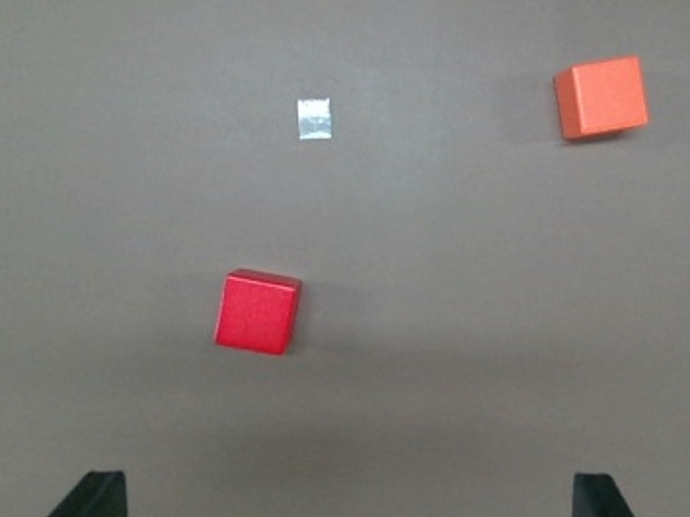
how much to nudge the hand left or right for the red block seen at x=258, y=299
A rough figure will do. -> left: 9 centimeters
Required end-effector translation to the orange cube seen at x=603, y=90? A rough figure will do. -> right: 15 centimeters / up: 11 centimeters / forward: 38 centimeters
Next target the small white tag seen at x=312, y=110: what gripper-frame move gets the fingertips there? A rough figure will do. -> left: 6 centimeters / up: 10 centimeters / forward: 41 centimeters
